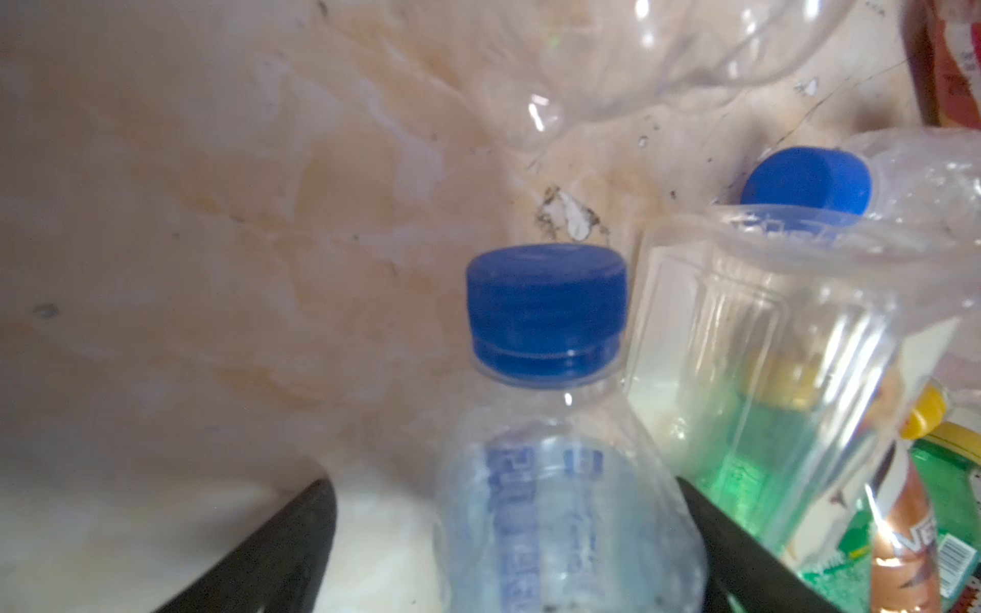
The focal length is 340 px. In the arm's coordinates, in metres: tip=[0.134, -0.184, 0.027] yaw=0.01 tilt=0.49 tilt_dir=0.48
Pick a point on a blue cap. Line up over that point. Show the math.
Blue cap: pixel (815, 177)
Where the gripper would land: (470, 453)
Error right in the picture ≈ 0.115 m
Error up in the picture ≈ 0.081 m
Picture right, in the arm's axes = (cos(yaw), sin(yaw)) = (cos(0.01), sin(0.01)) = (1.000, 0.010)
Picture up, in the arm's axes = (-sin(yaw), cos(yaw)) = (-0.010, 1.000)
Move = error right × picture right + error up × picture up = 0.115 × (1.000, 0.010) + 0.081 × (-0.010, 1.000) = (0.114, 0.082) m
Goal = tip + move = (0.134, -0.184) + (0.114, 0.082) = (0.248, -0.102) m
Distance to move = √(0.114² + 0.082²) = 0.140 m
Already lined up (within 0.02 m)? 0.140 ≥ 0.02, so no
